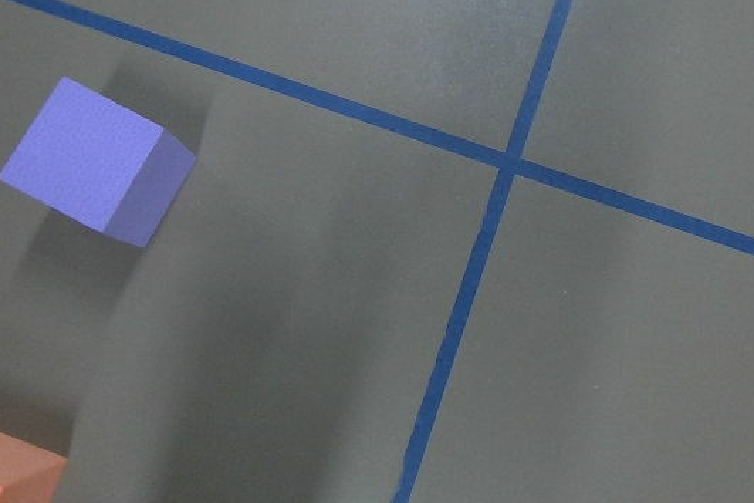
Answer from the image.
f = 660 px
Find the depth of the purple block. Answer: 326 mm
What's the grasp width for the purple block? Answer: 80 mm
